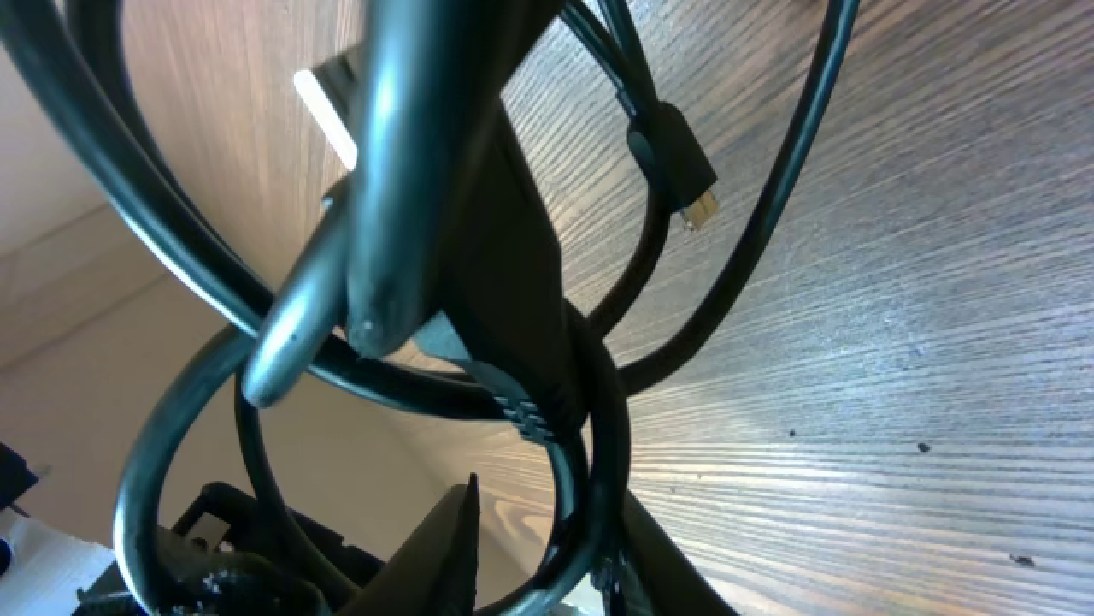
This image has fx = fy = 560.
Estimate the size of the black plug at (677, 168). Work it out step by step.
Real span: about 2.8 cm
Edges: (647, 116), (706, 219)
Span in the image = sqrt((706 - 647)^2 + (219 - 116)^2) = 119 px
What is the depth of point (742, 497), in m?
0.283
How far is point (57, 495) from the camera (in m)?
0.612
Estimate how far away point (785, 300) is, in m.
0.185
